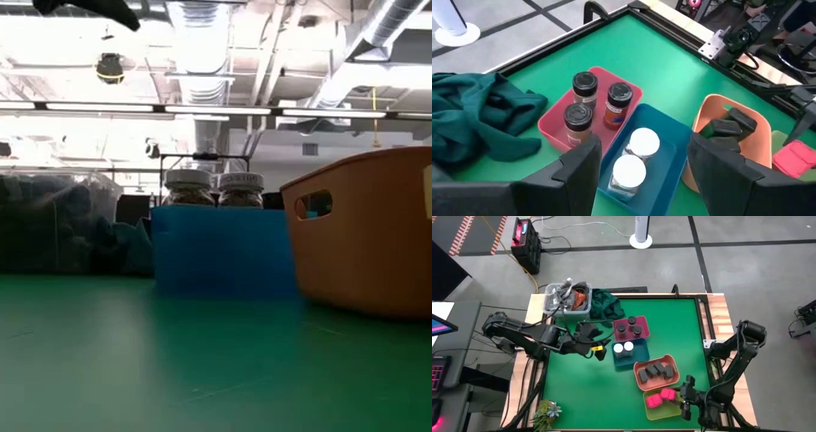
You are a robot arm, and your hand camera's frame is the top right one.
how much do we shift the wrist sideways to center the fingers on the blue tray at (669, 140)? Looks like 84 mm to the right.
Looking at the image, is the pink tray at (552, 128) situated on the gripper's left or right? The pink tray at (552, 128)? left.
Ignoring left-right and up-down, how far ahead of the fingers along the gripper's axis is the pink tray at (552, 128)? 249 mm or so.
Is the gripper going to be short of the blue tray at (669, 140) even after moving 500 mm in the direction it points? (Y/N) N
